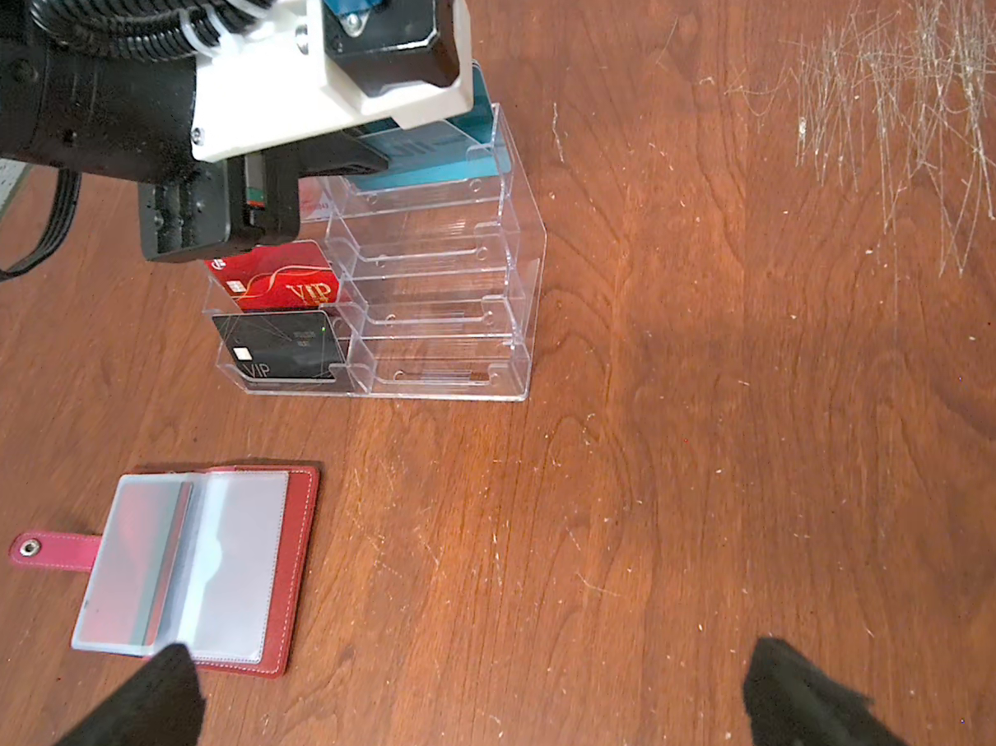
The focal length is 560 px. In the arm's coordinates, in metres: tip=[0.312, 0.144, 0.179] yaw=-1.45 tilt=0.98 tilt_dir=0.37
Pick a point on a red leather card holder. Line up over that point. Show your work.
Red leather card holder: pixel (214, 558)
Spot straight below the gripper: (606, 662)
Error right in the image ≈ -0.213 m
Error up in the image ≈ 0.051 m
Image right, in the arm's axes = (cos(yaw), sin(yaw)) = (cos(-1.45), sin(-1.45)) = (0.121, -0.993)
Image up, in the arm's axes = (-sin(yaw), cos(yaw)) = (0.993, 0.121)
Move = error right * image right + error up * image up = -0.213 * (0.121, -0.993) + 0.051 * (0.993, 0.121) = (0.025, 0.218) m
Goal = tip + move = (0.312, 0.144) + (0.025, 0.218) = (0.337, 0.362) m
Length of the move = sqrt(0.025^2 + 0.218^2) = 0.219 m
Lined up already (within 0.02 m)? 0.219 >= 0.02, so no
